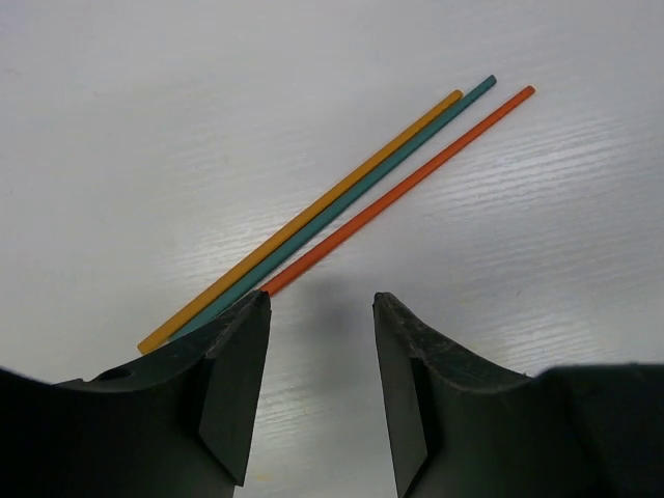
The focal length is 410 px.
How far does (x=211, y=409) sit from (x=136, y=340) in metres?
0.13

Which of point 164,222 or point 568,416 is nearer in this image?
point 568,416

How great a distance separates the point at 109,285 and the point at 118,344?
1.14 inches

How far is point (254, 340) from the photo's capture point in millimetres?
126

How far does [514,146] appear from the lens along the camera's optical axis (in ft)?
0.57

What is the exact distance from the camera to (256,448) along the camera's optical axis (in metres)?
0.19

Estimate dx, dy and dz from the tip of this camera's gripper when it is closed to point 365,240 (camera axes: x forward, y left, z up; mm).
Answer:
(33, -20, 23)

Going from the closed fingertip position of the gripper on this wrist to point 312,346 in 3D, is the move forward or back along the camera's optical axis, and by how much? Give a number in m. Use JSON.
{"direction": "forward", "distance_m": 0.036}

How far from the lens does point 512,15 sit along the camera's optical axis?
0.571 feet

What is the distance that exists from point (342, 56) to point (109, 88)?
113 mm

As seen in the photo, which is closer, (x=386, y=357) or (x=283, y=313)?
(x=386, y=357)

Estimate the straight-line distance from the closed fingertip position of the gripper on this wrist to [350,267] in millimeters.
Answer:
37

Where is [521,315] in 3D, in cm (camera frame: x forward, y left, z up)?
(17.6, -8.1, -2.7)

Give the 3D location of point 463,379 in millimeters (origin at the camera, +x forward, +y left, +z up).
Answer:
(69, -22, -21)

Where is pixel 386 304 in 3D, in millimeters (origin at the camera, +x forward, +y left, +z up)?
(125, -16, -15)

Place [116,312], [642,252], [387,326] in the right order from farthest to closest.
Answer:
[116,312] > [642,252] > [387,326]

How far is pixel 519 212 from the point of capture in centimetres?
17.5

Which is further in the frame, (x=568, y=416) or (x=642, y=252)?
(x=642, y=252)

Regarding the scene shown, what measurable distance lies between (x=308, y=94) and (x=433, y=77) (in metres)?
0.06

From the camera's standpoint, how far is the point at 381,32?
0.18 meters

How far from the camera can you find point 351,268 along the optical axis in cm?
18.3

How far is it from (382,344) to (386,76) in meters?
0.12

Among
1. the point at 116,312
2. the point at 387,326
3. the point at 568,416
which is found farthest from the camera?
the point at 116,312

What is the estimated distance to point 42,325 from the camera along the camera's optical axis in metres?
0.20

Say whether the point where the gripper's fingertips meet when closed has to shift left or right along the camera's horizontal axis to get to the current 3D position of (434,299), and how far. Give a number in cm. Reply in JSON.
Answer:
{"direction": "right", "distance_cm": 5.0}

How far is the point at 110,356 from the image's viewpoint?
19.5cm

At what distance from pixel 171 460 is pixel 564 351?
16.7cm
